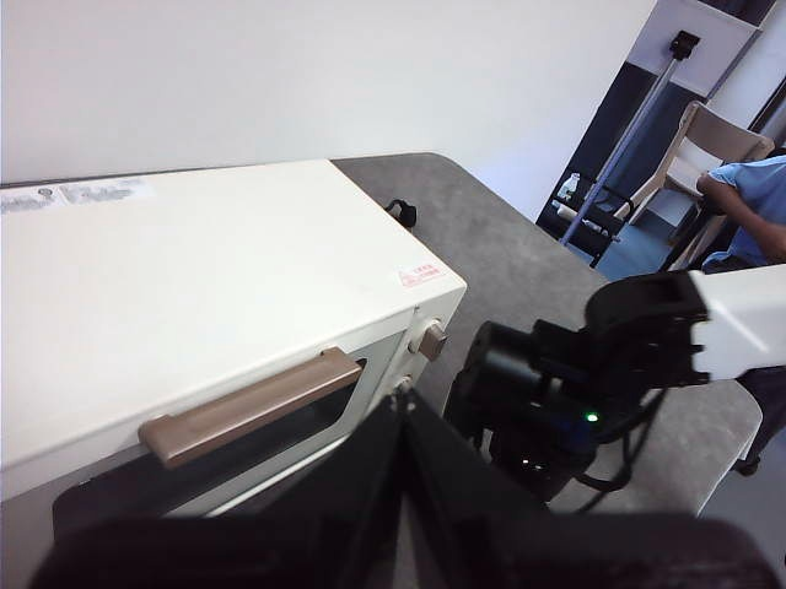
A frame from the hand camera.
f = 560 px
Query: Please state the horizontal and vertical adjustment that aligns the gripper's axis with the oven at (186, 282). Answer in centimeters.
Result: left: 14.0 centimeters / down: 4.7 centimeters
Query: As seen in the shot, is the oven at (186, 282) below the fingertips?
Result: no
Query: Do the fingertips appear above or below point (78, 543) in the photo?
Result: above
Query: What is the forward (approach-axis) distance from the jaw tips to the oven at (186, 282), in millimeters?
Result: about 234 millimeters
